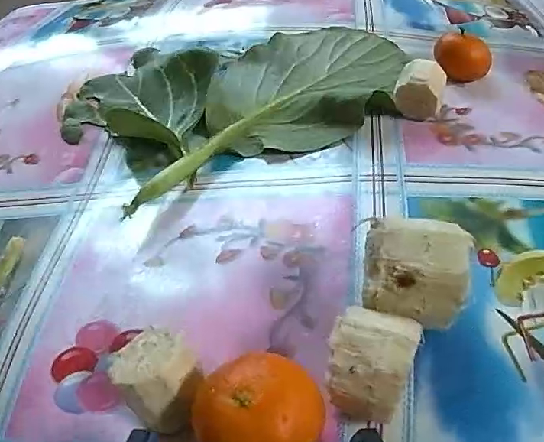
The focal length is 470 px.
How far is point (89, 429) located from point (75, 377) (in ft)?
0.08

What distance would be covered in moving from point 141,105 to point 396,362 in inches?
8.47

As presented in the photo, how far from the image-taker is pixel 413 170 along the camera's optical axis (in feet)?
0.66

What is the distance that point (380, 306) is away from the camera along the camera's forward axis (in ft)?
0.42

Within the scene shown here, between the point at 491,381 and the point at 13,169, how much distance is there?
27.2 centimetres

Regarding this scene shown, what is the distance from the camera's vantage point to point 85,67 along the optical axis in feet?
0.99

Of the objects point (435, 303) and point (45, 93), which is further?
point (45, 93)

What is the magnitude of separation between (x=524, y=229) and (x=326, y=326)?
8.8cm

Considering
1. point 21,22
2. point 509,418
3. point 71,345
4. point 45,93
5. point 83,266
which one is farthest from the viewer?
point 21,22

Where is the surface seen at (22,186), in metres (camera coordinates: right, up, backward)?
(-0.143, 0.026, -0.247)

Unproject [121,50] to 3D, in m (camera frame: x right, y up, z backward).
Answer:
(-0.102, 0.124, -0.305)

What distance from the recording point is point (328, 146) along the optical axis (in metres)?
0.22

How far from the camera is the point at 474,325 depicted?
14.0cm

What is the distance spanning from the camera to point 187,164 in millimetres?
216

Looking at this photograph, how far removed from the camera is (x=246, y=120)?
0.778 ft

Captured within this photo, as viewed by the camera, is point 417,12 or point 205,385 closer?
point 205,385

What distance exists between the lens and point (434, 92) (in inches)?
8.37

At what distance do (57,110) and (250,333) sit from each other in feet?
0.70

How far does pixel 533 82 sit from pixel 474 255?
0.495 ft

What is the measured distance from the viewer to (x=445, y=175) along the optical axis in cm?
19.5

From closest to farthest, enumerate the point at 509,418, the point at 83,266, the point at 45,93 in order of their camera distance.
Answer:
the point at 509,418, the point at 83,266, the point at 45,93

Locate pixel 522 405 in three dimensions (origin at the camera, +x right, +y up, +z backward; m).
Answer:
(0.075, -0.050, -0.117)
